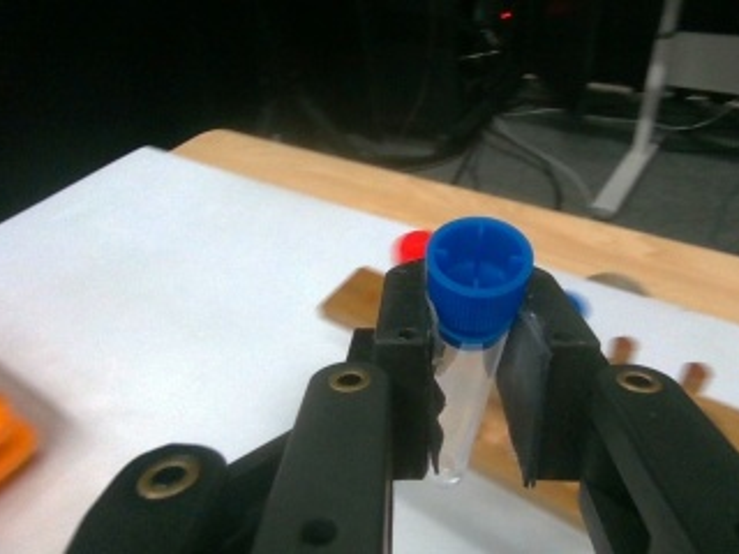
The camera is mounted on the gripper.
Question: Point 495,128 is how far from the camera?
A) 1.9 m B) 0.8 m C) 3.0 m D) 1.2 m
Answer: A) 1.9 m

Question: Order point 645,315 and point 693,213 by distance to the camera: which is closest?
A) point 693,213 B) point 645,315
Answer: B) point 645,315

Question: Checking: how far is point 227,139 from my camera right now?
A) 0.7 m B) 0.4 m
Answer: A) 0.7 m

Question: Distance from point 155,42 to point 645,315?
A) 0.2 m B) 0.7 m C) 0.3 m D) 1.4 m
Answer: D) 1.4 m

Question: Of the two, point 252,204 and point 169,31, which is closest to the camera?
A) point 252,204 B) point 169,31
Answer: A) point 252,204

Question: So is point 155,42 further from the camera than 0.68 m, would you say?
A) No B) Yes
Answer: B) Yes

